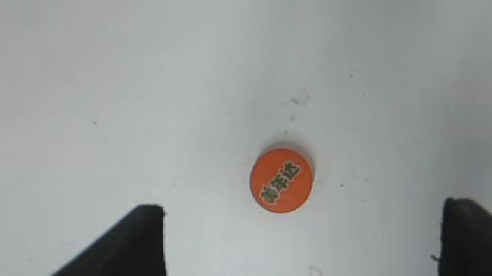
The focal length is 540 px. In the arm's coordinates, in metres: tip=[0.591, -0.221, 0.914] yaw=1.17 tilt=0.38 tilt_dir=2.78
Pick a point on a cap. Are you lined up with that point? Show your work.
Cap: pixel (282, 176)
Spot straight below the gripper: (306, 176)
Error right in the picture ≈ -0.011 m
Error up in the picture ≈ 0.000 m
Picture right, in the arm's axes = (cos(yaw), sin(yaw)) = (cos(1.17), sin(1.17)) = (0.390, 0.921)
Picture up, in the arm's axes = (-sin(yaw), cos(yaw)) = (-0.921, 0.390)
Move = error right × picture right + error up × picture up = -0.011 × (0.390, 0.921) + 0.000 × (-0.921, 0.390) = (-0.004, -0.010) m
New position = tip + move = (0.591, -0.221) + (-0.004, -0.010) = (0.587, -0.231) m
Distance to move = √((-0.004)² + (-0.010)²) = 0.011 m
Lined up (within 0.02 m)? 0.011 < 0.02, so yes
